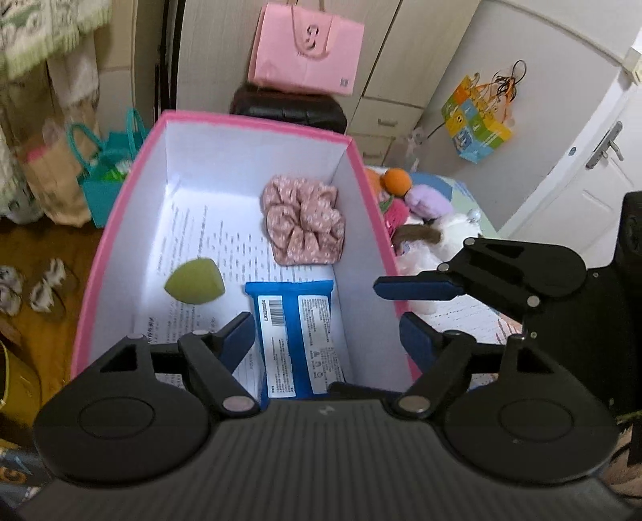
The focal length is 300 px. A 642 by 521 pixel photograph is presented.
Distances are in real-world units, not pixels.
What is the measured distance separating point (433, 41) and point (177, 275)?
3.915 ft

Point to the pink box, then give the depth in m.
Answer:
[362,175], 0.276 m

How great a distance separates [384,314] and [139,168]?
226mm

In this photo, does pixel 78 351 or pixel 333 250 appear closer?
pixel 78 351

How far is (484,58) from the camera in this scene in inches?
33.79

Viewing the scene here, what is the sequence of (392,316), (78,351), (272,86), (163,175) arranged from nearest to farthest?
1. (78,351)
2. (392,316)
3. (163,175)
4. (272,86)

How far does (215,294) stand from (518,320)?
0.766 ft

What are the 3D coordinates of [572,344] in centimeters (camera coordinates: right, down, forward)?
(11.5, 4.5, 9.8)

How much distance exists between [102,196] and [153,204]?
2.027 ft

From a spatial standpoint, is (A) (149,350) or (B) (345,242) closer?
(A) (149,350)

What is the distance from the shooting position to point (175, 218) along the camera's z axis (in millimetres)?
301

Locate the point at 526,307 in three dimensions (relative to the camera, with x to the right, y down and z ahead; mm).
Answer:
(101, 30, 123)

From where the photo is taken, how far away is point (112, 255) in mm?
162

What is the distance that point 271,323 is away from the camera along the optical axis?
0.800ft

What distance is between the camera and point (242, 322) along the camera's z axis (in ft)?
0.42

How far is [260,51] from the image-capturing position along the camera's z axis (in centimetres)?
69.0

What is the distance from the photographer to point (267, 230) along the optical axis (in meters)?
0.33

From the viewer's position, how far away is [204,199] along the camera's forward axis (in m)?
0.33
